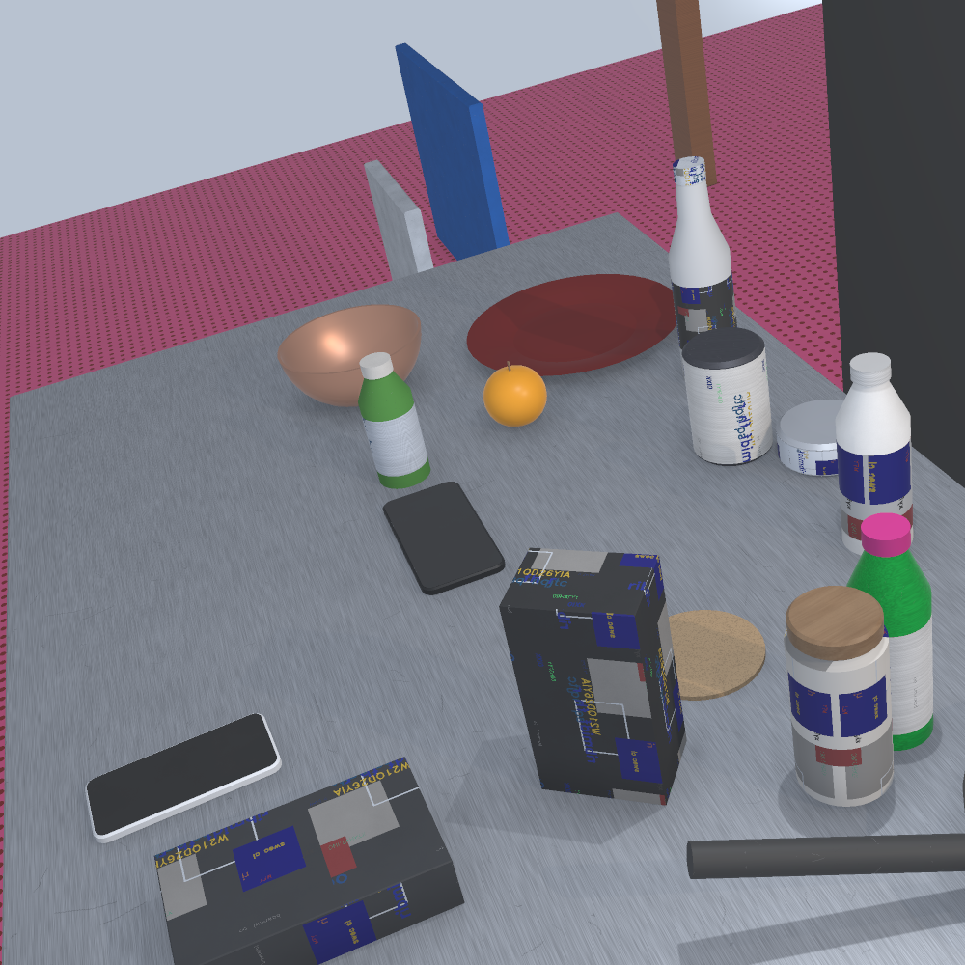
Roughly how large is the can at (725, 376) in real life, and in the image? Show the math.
True span ≈ 12.5 cm
Endpoints: (721, 328), (733, 465)
Span in pixels = √((733 - 721)² + (465 - 328)²) = 138 px
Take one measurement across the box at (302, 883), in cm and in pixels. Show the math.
True span ≈ 18.0 cm
Endpoints: (169, 936), (438, 830)
Span in pixels = √((438 - 169)² + (936 - 830)²) = 289 px
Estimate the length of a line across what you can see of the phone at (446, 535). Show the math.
True span ≈ 7.8 cm
Endpoints: (404, 556), (480, 519)
Span in pixels = √((480 - 404)² + (556 - 519)²) = 85 px
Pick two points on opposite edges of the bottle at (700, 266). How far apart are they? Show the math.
True span ≈ 5.9 cm
Endpoints: (669, 271), (731, 263)
Span in pixels = √((731 - 669)² + (271 - 263)²) = 63 px
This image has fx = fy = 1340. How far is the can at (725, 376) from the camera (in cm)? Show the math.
Distance = focal length · true span / span in pixels = 1340 · 12.5 / 138 = 121.4 cm
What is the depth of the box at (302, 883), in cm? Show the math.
Distance = focal length · true span / span in pixels = 1340 · 18.0 / 289 = 83.5 cm
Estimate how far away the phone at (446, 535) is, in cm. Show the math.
Distance = focal length · true span / span in pixels = 1340 · 7.8 / 85 = 123.0 cm
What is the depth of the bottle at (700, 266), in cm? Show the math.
Distance = focal length · true span / span in pixels = 1340 · 5.9 / 63 = 125.5 cm
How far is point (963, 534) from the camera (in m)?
1.090
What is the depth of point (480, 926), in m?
0.853
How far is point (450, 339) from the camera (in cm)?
157.5
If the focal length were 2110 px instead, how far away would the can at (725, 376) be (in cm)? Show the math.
Distance = focal length · true span / span in pixels = 2110 · 12.5 / 138 = 191.1 cm
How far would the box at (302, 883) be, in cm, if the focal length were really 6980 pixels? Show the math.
Distance = focal length · true span / span in pixels = 6980 · 18.0 / 289 = 434.7 cm
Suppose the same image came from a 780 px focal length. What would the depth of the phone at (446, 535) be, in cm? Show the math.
Distance = focal length · true span / span in pixels = 780 · 7.8 / 85 = 71.6 cm
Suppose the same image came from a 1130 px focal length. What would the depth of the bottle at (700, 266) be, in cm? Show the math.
Distance = focal length · true span / span in pixels = 1130 · 5.9 / 63 = 105.8 cm
